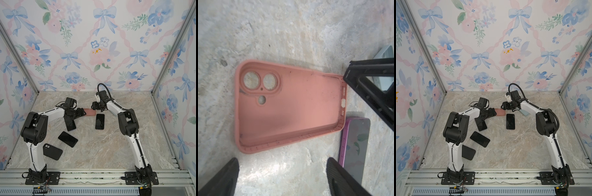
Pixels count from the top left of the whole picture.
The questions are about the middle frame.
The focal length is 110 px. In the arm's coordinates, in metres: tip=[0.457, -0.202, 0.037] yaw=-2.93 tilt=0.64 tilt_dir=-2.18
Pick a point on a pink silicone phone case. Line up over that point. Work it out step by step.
Pink silicone phone case: at (288, 108)
Going straight down, the gripper lands at: (270, 151)
Offset right in the image: about 0.021 m
Offset up in the image: about 0.040 m
Image right, in the arm's axes = (cos(yaw), sin(yaw)) = (cos(-2.93), sin(-2.93)) = (-0.978, -0.210)
Image up, in the arm's axes = (-sin(yaw), cos(yaw)) = (0.210, -0.978)
Move = offset right * image right + offset up * image up = 0.021 * (-0.978, -0.210) + 0.040 * (0.210, -0.978) = (-0.012, -0.044) m
Target = tip + move = (0.457, -0.202) + (-0.012, -0.044) = (0.445, -0.246) m
Distance to move = sqrt((-0.012)^2 + (-0.044)^2) = 0.046 m
Lined up before moving (within 0.02 m)? 0.046 >= 0.02, so no
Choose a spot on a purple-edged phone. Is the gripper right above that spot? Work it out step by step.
Purple-edged phone: at (354, 140)
Going straight down, the gripper lands at: (270, 151)
Offset right in the image: about 0.146 m
Offset up in the image: about -0.016 m, ignoring height (the point only appears above the landing spot because of the viewpoint)
Image right, in the arm's axes = (cos(yaw), sin(yaw)) = (cos(-2.93), sin(-2.93)) = (-0.978, -0.210)
Image up, in the arm's axes = (-sin(yaw), cos(yaw)) = (0.210, -0.978)
Move = offset right * image right + offset up * image up = 0.146 * (-0.978, -0.210) + (-0.016) * (0.210, -0.978) = (-0.146, -0.015) m
Target = tip + move = (0.457, -0.202) + (-0.146, -0.015) = (0.311, -0.217) m
Distance to move = sqrt((-0.146)^2 + (-0.015)^2) = 0.147 m
Lined up (within 0.02 m)? 0.147 >= 0.02, so no
